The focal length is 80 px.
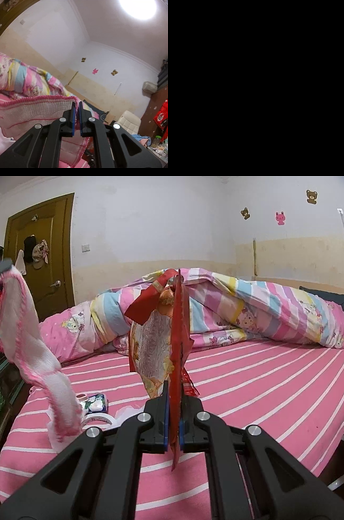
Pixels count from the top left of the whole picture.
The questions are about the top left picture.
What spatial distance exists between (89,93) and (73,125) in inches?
75.82

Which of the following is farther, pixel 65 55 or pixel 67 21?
pixel 65 55

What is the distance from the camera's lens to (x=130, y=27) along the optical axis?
1.176 metres

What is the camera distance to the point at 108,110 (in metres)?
1.690

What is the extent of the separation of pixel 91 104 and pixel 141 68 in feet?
5.541

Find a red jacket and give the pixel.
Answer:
[166,113]

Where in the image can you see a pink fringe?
[32,99]

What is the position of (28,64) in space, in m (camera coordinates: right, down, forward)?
(-1.145, -0.425, 1.333)

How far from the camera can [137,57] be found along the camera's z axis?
1.796 metres

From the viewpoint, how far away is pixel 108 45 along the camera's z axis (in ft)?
7.266

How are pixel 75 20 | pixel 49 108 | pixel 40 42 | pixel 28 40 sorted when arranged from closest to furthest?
pixel 49 108 → pixel 28 40 → pixel 40 42 → pixel 75 20

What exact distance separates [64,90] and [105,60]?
180.0 cm

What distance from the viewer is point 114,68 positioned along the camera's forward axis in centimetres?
201.0

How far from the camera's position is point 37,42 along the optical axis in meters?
1.267

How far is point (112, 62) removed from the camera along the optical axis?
209.2cm

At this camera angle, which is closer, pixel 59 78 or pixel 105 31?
pixel 105 31

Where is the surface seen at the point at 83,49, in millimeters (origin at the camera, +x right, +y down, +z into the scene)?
(2, -1203, 2560)

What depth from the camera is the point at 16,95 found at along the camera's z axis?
403 millimetres

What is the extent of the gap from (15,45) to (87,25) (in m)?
1.972

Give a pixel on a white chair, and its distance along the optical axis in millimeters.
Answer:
(129, 123), 1086 millimeters
